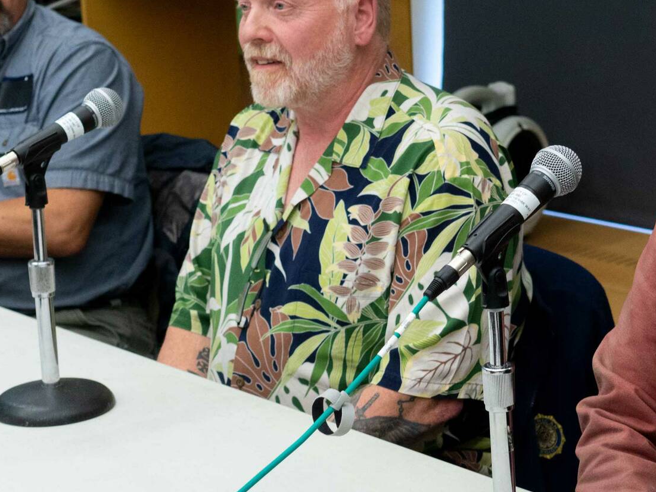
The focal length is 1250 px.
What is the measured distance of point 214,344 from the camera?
1.95m

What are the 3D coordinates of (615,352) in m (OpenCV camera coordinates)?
(0.36, 0.14, 1.56)

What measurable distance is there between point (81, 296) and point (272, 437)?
98 cm

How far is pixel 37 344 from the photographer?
6.08ft

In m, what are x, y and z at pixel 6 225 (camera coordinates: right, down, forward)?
(-0.57, -0.04, 2.30)

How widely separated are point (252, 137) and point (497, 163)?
47 cm

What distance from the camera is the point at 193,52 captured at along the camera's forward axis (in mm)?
3262

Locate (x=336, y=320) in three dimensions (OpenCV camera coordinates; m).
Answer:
(0.01, 0.10, 1.77)

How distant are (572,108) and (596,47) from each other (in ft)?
0.65

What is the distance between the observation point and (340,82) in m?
1.87

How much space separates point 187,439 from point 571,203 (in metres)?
2.46

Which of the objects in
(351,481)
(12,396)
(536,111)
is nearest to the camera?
(351,481)

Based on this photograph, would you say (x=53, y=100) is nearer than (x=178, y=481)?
No

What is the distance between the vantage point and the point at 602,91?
3565mm

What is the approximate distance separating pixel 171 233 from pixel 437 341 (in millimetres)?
936

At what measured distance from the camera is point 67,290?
7.85ft

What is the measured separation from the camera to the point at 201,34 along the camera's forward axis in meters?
3.27

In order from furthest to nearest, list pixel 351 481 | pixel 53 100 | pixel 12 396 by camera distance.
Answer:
pixel 53 100
pixel 12 396
pixel 351 481

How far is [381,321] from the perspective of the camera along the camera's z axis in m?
1.75

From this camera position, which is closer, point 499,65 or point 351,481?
point 351,481

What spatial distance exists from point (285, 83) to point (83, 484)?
69cm

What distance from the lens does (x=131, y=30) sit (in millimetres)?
3175
